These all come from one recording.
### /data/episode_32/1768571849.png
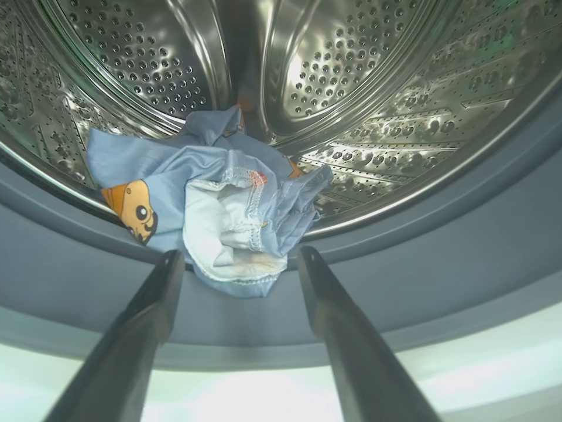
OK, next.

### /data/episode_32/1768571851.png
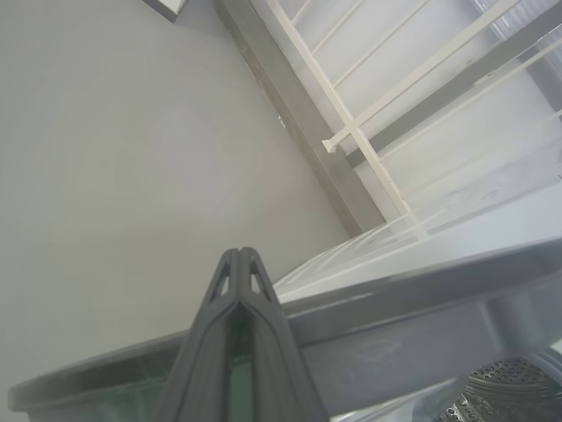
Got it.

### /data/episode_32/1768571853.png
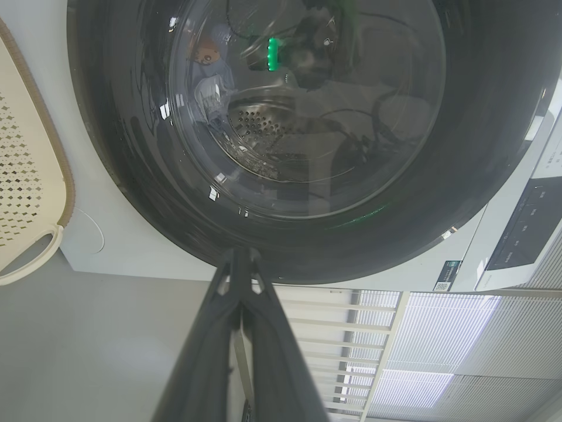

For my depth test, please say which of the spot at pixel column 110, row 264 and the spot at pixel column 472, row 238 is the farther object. The more distant is the spot at pixel column 110, row 264.
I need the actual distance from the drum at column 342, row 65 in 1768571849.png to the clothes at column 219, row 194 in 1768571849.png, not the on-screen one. 30.1 cm
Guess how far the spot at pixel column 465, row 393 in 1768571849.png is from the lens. Estimated at 17.2 cm.
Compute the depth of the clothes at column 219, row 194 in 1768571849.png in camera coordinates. 15.3 cm, roughly.
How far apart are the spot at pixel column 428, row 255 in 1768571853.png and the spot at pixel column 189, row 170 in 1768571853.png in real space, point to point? Roughly 34.0 cm.
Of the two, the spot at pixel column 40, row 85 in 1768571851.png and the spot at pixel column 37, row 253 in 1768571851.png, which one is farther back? The spot at pixel column 40, row 85 in 1768571851.png, I'd say.
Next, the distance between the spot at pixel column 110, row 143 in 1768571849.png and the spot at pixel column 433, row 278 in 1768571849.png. The distance is about 18.1 cm.
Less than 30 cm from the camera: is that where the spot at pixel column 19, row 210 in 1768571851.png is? No
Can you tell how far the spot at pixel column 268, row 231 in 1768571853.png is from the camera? About 37.7 cm.
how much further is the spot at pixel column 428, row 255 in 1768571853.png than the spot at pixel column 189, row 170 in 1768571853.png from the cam The spot at pixel column 428, row 255 in 1768571853.png sits 6.6 cm further back.
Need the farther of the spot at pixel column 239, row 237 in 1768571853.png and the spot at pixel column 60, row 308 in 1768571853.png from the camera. The spot at pixel column 60, row 308 in 1768571853.png is more distant.
